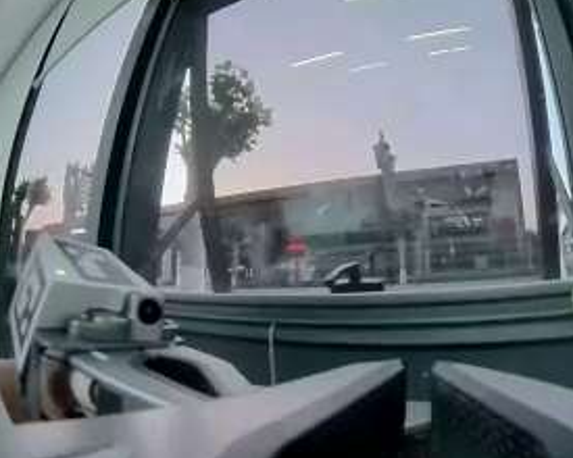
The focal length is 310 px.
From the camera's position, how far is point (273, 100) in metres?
0.63

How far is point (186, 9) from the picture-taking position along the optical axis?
75.6 cm

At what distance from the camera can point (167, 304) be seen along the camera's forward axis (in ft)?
1.86

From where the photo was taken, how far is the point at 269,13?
0.69m

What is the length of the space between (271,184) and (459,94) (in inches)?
14.50

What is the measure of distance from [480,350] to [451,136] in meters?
0.33

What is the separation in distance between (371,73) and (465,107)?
18.8 cm

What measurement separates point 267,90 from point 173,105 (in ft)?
0.80

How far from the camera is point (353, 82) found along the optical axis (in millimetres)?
542

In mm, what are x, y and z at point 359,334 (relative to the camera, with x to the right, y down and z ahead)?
(81, 127, 366)

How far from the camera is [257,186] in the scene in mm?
617

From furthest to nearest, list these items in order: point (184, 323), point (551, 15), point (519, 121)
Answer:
point (184, 323)
point (519, 121)
point (551, 15)

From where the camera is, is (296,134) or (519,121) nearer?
(519,121)

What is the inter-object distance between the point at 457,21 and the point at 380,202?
369 mm

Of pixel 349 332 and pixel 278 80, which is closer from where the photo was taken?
pixel 349 332

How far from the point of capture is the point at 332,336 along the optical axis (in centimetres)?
38.5

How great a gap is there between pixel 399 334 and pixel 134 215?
0.57m

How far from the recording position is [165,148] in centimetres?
72.7

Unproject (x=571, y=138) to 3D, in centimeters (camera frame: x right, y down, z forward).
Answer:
(30.4, -10.3, 24.0)

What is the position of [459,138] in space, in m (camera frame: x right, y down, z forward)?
(0.259, -0.144, 0.425)

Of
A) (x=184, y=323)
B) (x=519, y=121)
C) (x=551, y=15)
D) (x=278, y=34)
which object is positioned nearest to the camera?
(x=551, y=15)

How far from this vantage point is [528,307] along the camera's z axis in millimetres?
262

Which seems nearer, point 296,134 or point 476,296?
point 476,296
